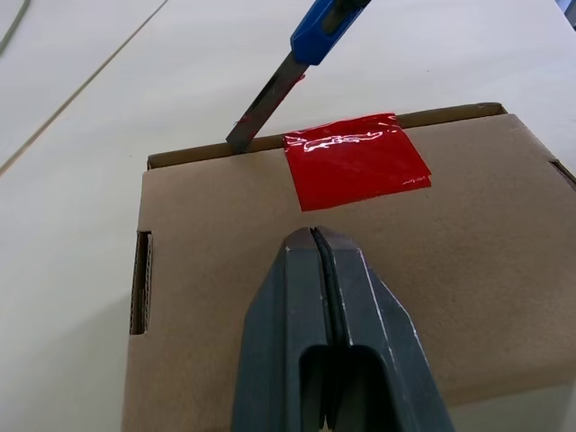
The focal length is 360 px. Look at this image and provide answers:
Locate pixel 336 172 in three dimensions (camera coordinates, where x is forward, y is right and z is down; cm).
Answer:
(12.3, 1.7, -1.6)

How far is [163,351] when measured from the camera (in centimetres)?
8.9

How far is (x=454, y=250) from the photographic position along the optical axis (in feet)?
0.34

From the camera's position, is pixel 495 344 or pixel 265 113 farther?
pixel 265 113

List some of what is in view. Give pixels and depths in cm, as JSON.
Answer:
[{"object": "tape", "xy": [355, 160], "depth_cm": 12.6}]

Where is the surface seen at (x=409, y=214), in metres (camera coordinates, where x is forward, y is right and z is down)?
(0.113, 0.039, -0.001)

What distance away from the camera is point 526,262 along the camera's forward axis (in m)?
0.10

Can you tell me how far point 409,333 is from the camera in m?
0.06

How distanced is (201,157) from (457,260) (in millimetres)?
98

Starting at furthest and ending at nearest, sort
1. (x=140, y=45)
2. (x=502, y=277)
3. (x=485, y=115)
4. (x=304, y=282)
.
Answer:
(x=140, y=45) → (x=485, y=115) → (x=502, y=277) → (x=304, y=282)

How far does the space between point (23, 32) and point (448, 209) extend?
415mm

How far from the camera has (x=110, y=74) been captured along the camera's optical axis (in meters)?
0.28

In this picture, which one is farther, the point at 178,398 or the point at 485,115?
the point at 485,115

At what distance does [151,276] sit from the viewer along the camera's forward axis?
0.10m

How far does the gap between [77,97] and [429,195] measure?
0.868 feet

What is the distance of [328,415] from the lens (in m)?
0.06

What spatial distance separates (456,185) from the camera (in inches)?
4.66
